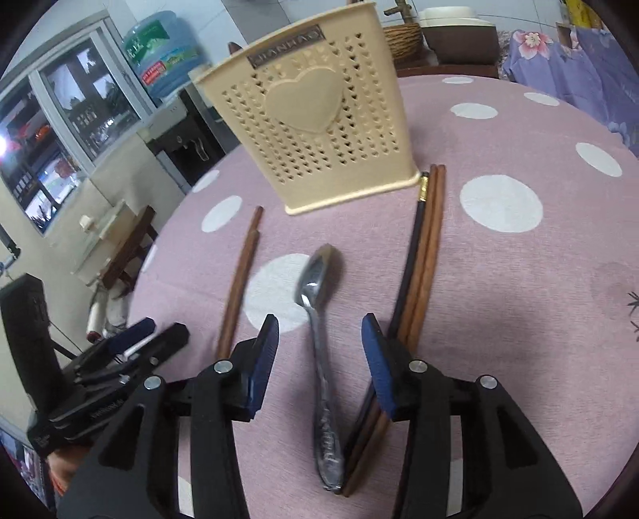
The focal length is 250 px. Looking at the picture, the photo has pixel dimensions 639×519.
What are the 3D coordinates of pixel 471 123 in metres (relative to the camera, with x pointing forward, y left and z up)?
(0.230, -0.189, 0.168)

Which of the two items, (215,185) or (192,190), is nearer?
(215,185)

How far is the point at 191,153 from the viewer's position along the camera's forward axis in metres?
0.879

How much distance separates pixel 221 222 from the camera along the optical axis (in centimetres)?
29.5

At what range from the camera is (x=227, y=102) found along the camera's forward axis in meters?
0.147

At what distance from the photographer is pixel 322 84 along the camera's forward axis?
0.137 metres

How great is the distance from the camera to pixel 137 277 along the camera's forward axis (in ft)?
1.815

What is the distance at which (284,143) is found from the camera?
0.586 ft

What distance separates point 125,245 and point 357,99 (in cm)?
56.2

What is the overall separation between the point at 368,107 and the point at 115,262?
22.54 inches

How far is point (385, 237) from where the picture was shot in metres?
0.175

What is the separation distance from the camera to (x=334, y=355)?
0.441 ft

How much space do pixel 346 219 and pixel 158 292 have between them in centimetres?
24.7

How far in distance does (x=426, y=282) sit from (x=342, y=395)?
8.0cm

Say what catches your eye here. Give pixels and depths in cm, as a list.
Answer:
- steel spoon [311, 287]: 15.6 cm

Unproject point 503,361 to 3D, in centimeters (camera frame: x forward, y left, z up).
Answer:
(9.1, -9.4, -5.3)

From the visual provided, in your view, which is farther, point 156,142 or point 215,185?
point 156,142

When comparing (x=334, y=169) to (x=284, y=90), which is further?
(x=334, y=169)
